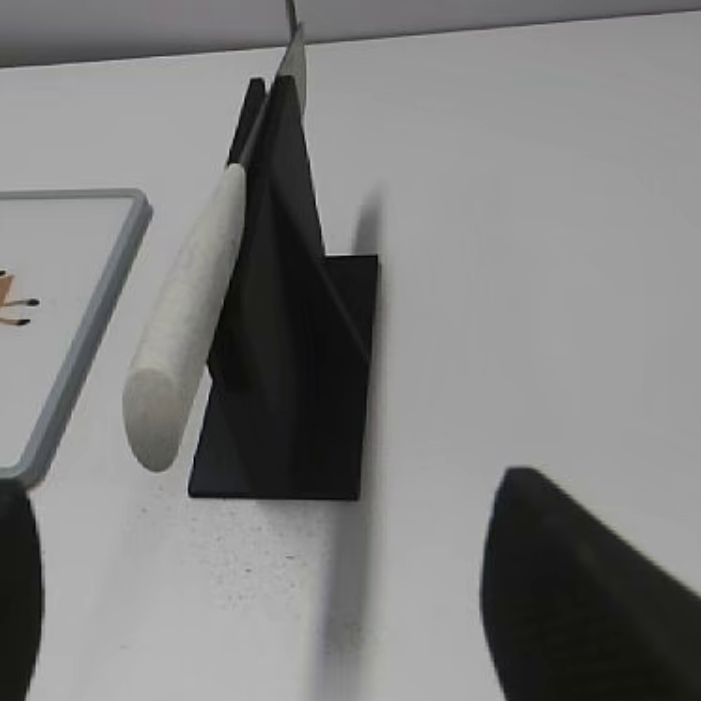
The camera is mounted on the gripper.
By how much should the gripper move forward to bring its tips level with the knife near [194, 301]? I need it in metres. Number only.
0.173
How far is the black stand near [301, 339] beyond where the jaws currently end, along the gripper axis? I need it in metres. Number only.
0.292
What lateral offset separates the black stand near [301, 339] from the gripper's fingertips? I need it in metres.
0.022 to the right
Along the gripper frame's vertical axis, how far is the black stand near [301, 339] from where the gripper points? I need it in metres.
0.100 down
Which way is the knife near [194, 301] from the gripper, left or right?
left
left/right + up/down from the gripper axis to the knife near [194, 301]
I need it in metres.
0.019 to the left and 0.034 down
